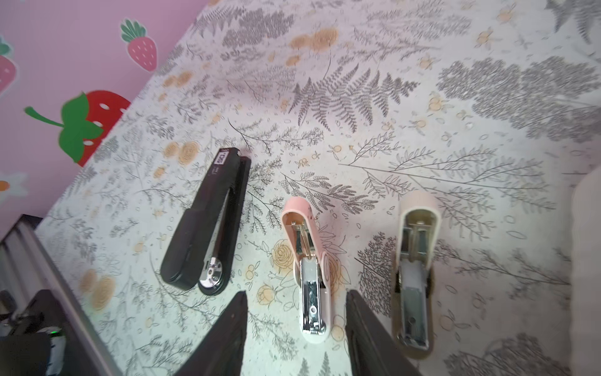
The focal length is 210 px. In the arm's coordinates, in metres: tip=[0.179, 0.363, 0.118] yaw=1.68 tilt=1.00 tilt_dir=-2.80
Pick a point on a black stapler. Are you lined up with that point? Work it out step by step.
Black stapler: at (208, 224)
Spot straight below the gripper: (335, 302)
Gap right in the image ≈ -0.111 m
Gap up in the image ≈ 0.064 m
Image right, in the arm's axes = (cos(yaw), sin(yaw)) = (cos(1.68), sin(1.68)) = (-0.109, 0.994)
Image up, in the arm's axes = (-sin(yaw), cos(yaw)) = (-0.994, -0.109)
Move = gap right × image right + gap up × image up = -0.111 × (-0.109, 0.994) + 0.064 × (-0.994, -0.109) = (-0.052, -0.117) m
Target = tip + move = (0.179, 0.363) + (-0.052, -0.117) = (0.127, 0.246) m
Distance to move = √((-0.052)² + (-0.117)²) = 0.128 m
Lined up (within 0.02 m)? 0.128 ≥ 0.02, so no
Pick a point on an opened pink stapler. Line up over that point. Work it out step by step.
Opened pink stapler: at (309, 276)
Spot straight below the gripper: (335, 302)
Gap right in the image ≈ -0.017 m
Gap up in the image ≈ 0.019 m
Image right, in the arm's axes = (cos(yaw), sin(yaw)) = (cos(1.68), sin(1.68)) = (-0.109, 0.994)
Image up, in the arm's axes = (-sin(yaw), cos(yaw)) = (-0.994, -0.109)
Move = gap right × image right + gap up × image up = -0.017 × (-0.109, 0.994) + 0.019 × (-0.994, -0.109) = (-0.017, -0.019) m
Target = tip + move = (0.179, 0.363) + (-0.017, -0.019) = (0.162, 0.344) m
Distance to move = √((-0.017)² + (-0.019)²) = 0.025 m
Lined up to begin with (within 0.02 m)? 0.025 ≥ 0.02, so no
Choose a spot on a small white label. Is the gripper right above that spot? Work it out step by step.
Small white label: at (222, 158)
Spot straight below the gripper: (335, 302)
Gap right in the image ≈ -0.110 m
Gap up in the image ≈ 0.139 m
Image right, in the arm's axes = (cos(yaw), sin(yaw)) = (cos(1.68), sin(1.68)) = (-0.109, 0.994)
Image up, in the arm's axes = (-sin(yaw), cos(yaw)) = (-0.994, -0.109)
Move = gap right × image right + gap up × image up = -0.110 × (-0.109, 0.994) + 0.139 × (-0.994, -0.109) = (-0.126, -0.124) m
Target = tip + move = (0.179, 0.363) + (-0.126, -0.124) = (0.053, 0.239) m
Distance to move = √((-0.126)² + (-0.124)²) = 0.177 m
Lined up (within 0.02 m)? 0.177 ≥ 0.02, so no
